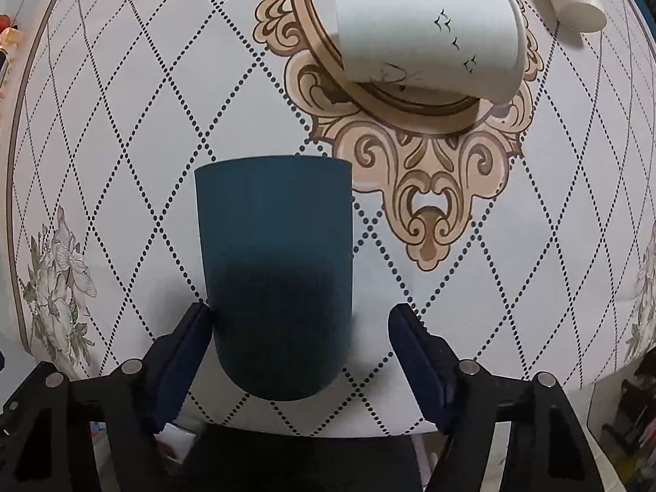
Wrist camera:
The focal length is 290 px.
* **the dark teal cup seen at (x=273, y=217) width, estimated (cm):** 5.9
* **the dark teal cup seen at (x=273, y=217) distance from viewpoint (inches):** 3.8
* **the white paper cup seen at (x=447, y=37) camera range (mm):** 93
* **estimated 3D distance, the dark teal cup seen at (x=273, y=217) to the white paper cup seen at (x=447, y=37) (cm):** 10.6
